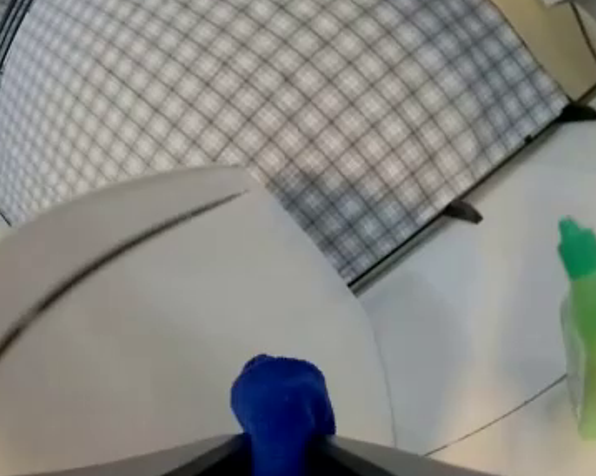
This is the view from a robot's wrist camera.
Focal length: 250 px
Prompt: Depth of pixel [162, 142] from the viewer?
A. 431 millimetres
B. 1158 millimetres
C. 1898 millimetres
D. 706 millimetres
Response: D. 706 millimetres

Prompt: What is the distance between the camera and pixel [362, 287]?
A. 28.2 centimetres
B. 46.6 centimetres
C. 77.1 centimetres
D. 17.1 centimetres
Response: C. 77.1 centimetres

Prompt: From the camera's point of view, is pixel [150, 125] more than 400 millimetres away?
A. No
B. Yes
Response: B. Yes

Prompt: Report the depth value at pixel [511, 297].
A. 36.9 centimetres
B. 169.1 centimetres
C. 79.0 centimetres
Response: A. 36.9 centimetres

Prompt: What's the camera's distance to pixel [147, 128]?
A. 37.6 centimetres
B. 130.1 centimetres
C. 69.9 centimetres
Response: C. 69.9 centimetres

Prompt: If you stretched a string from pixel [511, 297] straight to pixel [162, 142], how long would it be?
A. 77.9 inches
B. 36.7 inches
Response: B. 36.7 inches

